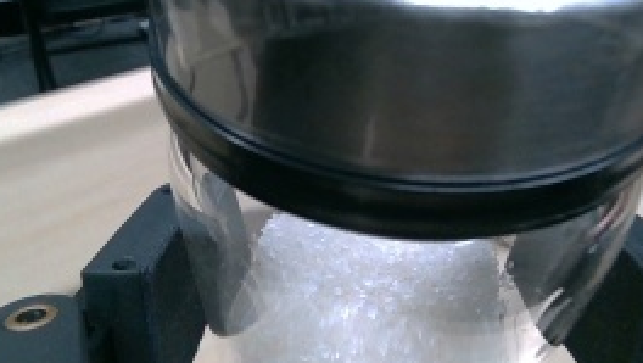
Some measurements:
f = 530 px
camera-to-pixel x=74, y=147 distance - 31 cm
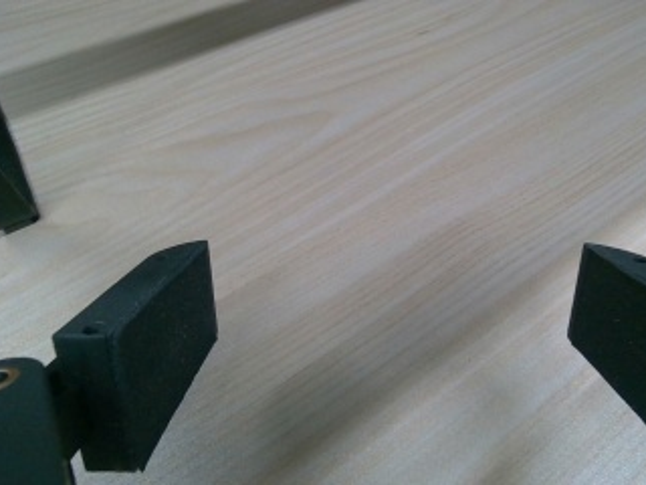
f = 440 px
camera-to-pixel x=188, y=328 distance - 8 cm
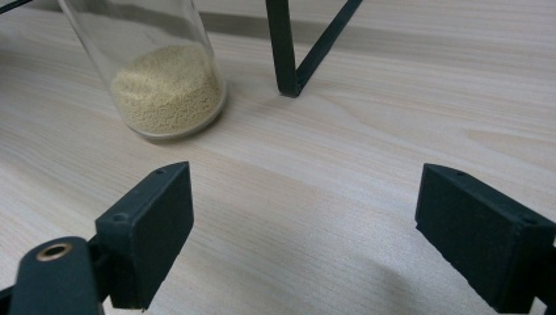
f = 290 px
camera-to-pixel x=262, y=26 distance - 20 cm
